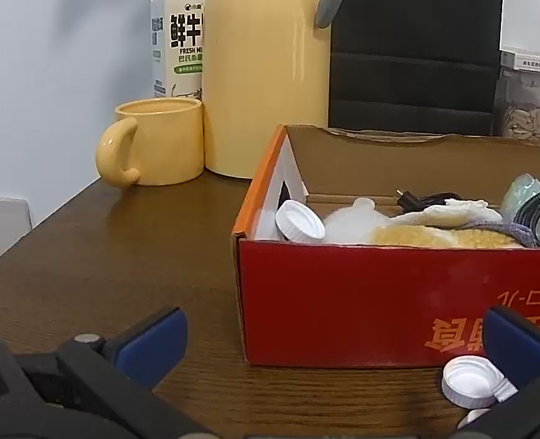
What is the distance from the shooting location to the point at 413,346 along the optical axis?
20.8cm

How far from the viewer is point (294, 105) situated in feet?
1.51

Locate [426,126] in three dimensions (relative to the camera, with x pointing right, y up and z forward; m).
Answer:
(0.203, 0.122, 0.575)

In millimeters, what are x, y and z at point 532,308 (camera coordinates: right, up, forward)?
(123, -44, 193)

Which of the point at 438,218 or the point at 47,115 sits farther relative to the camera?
the point at 47,115

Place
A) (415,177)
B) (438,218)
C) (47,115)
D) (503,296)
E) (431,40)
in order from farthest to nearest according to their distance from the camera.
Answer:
(47,115)
(431,40)
(415,177)
(438,218)
(503,296)

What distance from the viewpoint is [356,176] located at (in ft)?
1.35

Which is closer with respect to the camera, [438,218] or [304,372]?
[304,372]

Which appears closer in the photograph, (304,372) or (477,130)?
(304,372)

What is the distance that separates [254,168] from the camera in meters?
0.48

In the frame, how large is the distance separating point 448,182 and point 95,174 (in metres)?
0.64

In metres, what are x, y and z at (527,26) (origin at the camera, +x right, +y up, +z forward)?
(0.394, 0.302, 0.597)

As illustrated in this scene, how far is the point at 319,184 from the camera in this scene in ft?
1.38

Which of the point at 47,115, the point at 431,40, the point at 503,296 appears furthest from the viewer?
the point at 47,115

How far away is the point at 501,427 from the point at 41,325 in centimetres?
26.5

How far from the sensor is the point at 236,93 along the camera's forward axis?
1.497ft

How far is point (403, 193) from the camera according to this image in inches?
14.97

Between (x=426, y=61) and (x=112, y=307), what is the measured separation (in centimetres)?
47.8

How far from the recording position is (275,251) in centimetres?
19.3

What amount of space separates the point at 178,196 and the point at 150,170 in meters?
0.05

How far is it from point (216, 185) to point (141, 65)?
1.205 feet

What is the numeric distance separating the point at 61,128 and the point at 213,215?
0.54m

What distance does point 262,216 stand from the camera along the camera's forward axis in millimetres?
240
